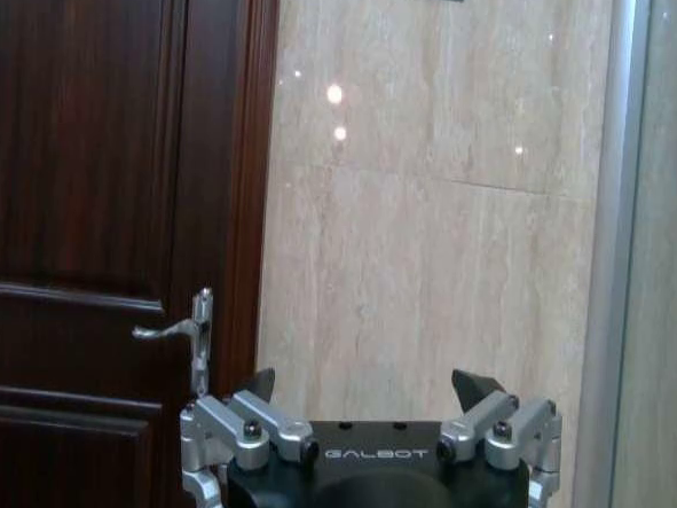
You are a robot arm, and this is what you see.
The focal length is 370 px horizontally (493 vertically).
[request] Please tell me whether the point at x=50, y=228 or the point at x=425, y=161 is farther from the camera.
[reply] The point at x=50, y=228.
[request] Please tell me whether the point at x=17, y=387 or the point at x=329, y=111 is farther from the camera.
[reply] The point at x=17, y=387.
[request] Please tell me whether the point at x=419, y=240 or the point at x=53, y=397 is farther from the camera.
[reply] The point at x=53, y=397.
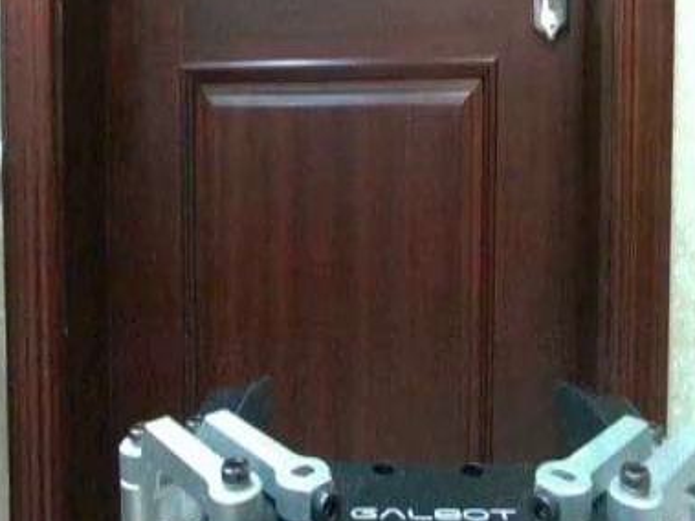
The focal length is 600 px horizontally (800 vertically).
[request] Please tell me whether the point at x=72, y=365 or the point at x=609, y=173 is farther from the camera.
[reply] The point at x=72, y=365.
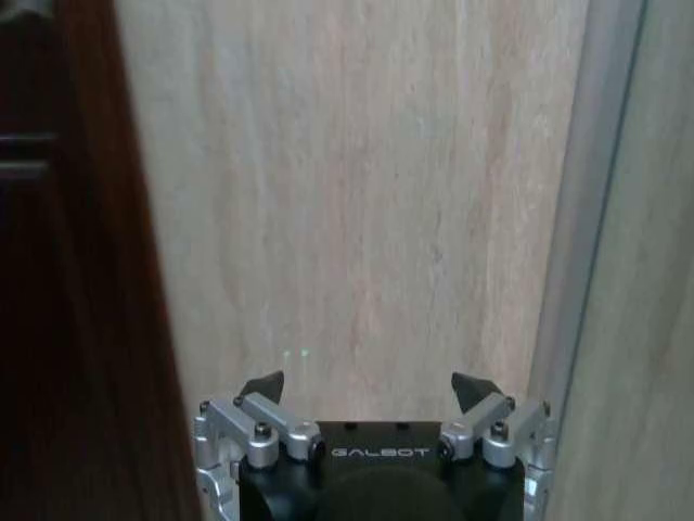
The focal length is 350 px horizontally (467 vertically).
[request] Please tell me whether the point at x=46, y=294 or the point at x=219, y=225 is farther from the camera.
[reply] The point at x=46, y=294.
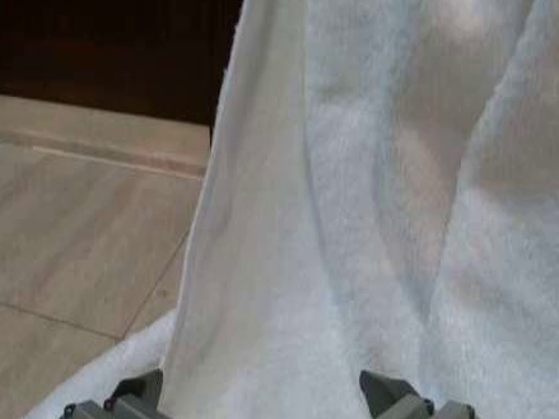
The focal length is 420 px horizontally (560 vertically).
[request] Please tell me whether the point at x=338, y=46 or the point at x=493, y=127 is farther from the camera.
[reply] The point at x=338, y=46.
